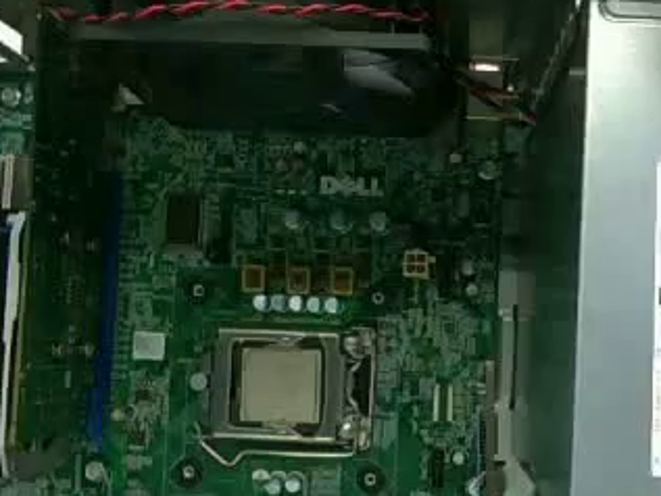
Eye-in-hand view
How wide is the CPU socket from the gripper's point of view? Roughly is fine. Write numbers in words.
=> five centimetres
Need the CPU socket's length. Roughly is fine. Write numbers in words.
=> seven centimetres
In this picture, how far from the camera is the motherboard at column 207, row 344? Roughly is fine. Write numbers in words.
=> thirty-four centimetres
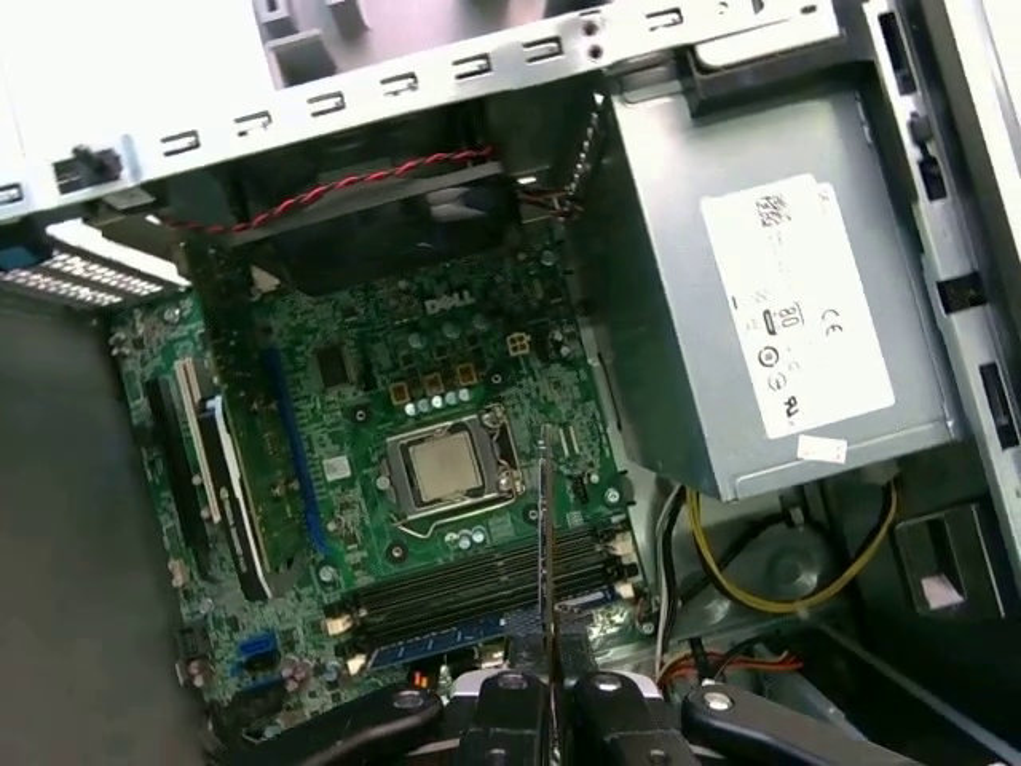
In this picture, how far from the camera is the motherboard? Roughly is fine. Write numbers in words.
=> thirty-four centimetres
